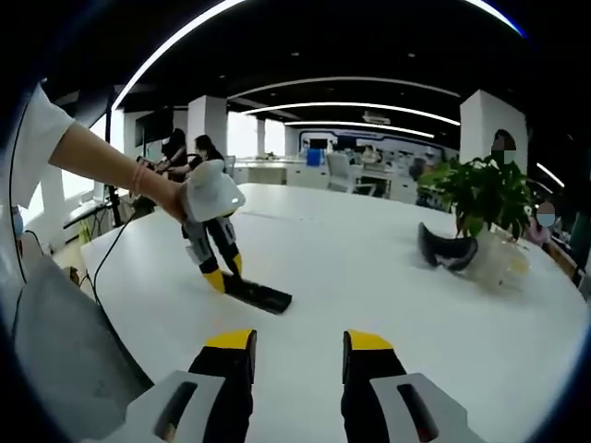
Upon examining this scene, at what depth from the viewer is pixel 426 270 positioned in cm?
36.9

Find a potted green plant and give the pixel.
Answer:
[486,199]

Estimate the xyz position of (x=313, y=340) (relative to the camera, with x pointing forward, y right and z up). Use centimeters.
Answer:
(22.9, 2.2, -13.6)

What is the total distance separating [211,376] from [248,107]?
17.537 feet

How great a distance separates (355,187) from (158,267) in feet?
6.654

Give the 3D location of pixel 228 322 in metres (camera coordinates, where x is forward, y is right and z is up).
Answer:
(0.249, -0.097, -0.124)

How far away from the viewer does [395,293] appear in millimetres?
311

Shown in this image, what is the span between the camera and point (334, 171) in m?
2.139

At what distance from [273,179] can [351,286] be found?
286.7 cm

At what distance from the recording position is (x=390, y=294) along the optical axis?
30.7cm

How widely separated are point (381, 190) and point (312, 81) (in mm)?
2296

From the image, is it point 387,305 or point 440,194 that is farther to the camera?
point 440,194

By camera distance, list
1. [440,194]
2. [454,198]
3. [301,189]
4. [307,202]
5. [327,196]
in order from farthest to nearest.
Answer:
[301,189], [327,196], [307,202], [440,194], [454,198]

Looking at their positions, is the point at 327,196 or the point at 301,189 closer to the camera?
the point at 327,196

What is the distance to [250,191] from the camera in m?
1.052

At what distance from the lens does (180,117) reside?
301.1cm

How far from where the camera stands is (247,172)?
2.968m

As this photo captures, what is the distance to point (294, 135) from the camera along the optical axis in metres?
4.821
